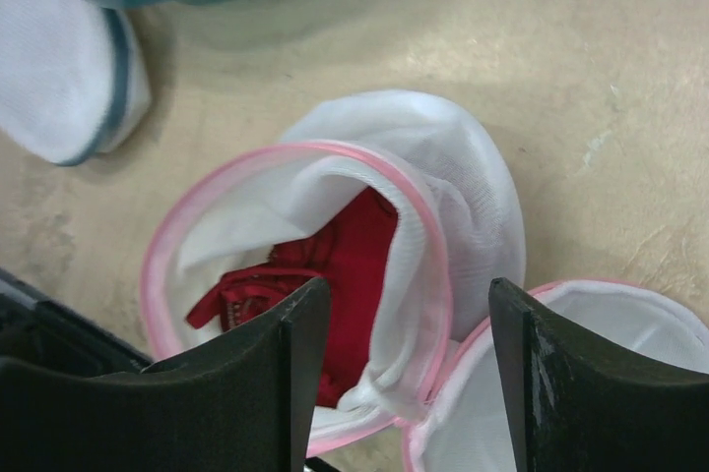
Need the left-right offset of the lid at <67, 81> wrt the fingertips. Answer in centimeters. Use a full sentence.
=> The left/right displacement of the lid at <67, 81> relative to the tool tip is 28.0 cm left.
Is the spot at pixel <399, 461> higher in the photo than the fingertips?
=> No.
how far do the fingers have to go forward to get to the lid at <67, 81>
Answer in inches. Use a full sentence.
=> Looking down the gripper's axis, the fingertips are behind the lid at <67, 81> by 9.3 in.
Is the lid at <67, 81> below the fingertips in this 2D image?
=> No.
